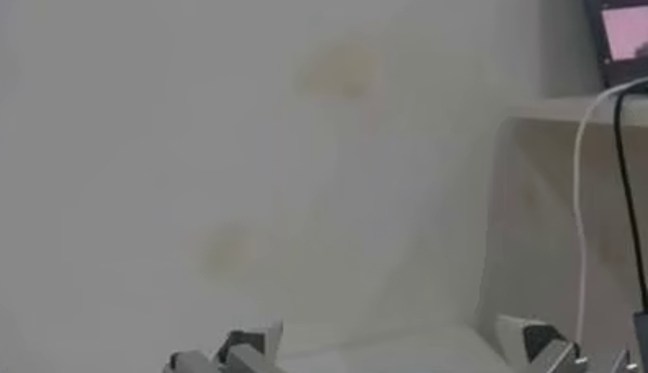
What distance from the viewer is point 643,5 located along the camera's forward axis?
1.924ft

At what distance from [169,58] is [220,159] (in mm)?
118

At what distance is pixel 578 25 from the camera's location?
2.160 ft

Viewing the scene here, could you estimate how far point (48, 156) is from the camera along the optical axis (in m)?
0.583

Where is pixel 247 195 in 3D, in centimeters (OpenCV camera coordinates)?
(-8.4, 1.1, 61.4)

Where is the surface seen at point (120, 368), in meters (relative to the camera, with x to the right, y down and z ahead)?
(-0.226, 0.204, 0.610)

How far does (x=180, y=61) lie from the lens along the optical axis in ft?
1.940

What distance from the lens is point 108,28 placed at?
1.900 ft

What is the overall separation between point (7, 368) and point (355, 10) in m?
0.544

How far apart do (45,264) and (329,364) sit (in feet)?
1.068

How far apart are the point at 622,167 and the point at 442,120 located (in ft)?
0.831

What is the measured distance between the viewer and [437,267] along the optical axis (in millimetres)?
659

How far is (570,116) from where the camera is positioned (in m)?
0.517

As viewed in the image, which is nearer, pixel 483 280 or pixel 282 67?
pixel 282 67

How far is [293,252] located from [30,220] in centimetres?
27.9

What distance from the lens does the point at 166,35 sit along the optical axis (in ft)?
1.926

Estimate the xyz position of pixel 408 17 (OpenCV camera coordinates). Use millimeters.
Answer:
(98, -195, 624)

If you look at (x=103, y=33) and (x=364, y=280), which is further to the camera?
(x=364, y=280)

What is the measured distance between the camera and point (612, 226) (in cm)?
68.2

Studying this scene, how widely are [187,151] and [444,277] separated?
0.340m

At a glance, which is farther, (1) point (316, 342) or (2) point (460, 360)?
(1) point (316, 342)
